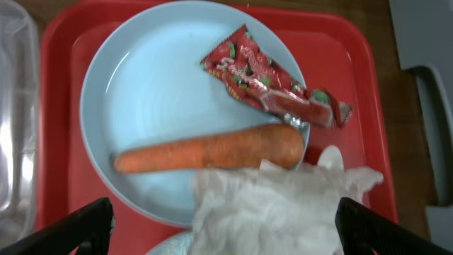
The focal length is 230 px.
Q1. Determine the displacement, expressed in the gripper frame, that brings the fingertips to the red wrapper at x=262, y=85. (in metres) Leave out the unit. Use signs: + is right and down and forward.
A1. +0.031, -0.018, +0.126

Q2. Determine the displacement, expressed in the gripper frame, that brings the fingertips to the red tray at x=326, y=43. (in metres) Leave out the unit. Use signs: + is right and down and forward.
A2. +0.107, -0.046, +0.187

Q3. remaining gripper advance to the orange carrot at x=271, y=142 (metres)? Leave out the unit.
A3. 0.079

Q4. Right or left: which way to slide the gripper toward the orange carrot at x=271, y=142?
A4. right

